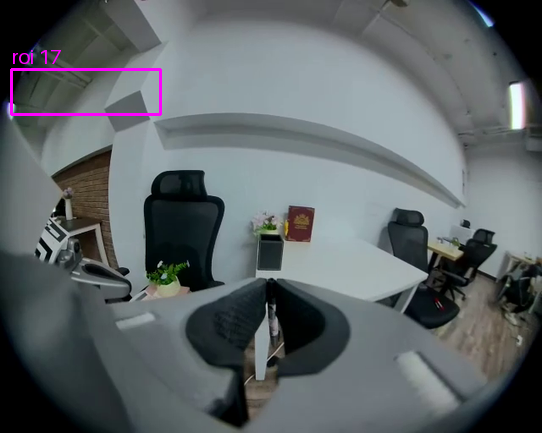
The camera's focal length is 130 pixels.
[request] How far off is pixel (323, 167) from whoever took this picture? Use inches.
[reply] 32.6 inches
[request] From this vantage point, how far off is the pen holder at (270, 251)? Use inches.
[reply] 17.2 inches
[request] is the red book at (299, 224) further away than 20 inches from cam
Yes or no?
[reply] Yes
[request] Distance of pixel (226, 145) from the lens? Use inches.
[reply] 29.3 inches
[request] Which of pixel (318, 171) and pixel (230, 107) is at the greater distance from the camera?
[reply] Pixel (318, 171)
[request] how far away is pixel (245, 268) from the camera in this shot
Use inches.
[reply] 34.9 inches
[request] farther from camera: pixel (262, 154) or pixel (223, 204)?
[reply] Pixel (262, 154)
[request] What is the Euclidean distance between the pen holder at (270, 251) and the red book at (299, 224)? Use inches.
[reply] 15.4 inches
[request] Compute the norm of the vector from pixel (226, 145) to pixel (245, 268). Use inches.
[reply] 33.8 inches
